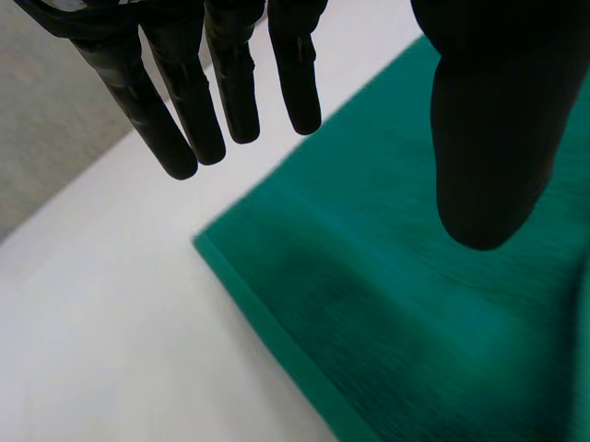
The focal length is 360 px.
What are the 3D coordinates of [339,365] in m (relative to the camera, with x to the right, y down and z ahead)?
(0.026, 0.083, 0.211)

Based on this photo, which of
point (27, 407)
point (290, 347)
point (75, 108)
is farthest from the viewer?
point (75, 108)

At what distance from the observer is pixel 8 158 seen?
52.1 centimetres

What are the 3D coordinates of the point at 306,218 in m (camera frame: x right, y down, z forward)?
(0.009, -0.004, 0.291)

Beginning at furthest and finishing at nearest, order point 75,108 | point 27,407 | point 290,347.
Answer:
point 75,108
point 27,407
point 290,347

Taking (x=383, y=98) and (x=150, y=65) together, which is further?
(x=150, y=65)

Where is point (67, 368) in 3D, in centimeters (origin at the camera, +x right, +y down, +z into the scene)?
(-19.4, 12.4, 30.5)

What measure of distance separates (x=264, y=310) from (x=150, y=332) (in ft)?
0.339

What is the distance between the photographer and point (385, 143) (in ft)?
1.010

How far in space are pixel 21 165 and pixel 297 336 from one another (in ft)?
1.746

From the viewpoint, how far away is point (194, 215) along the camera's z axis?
1.184 feet

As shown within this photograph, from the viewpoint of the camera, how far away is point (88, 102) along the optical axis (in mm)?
545

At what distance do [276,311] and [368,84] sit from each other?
0.251 m

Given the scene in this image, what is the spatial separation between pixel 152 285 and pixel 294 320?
15.1 cm

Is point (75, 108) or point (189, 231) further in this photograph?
point (75, 108)

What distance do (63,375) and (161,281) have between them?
0.363 ft

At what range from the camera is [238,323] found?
258 mm

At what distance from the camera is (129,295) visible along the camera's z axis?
32.8 centimetres

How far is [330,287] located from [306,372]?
0.057 metres

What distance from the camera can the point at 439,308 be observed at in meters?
0.210

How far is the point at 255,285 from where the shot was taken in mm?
271

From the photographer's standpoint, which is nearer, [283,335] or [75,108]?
[283,335]

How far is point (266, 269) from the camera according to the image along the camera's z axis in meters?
0.277
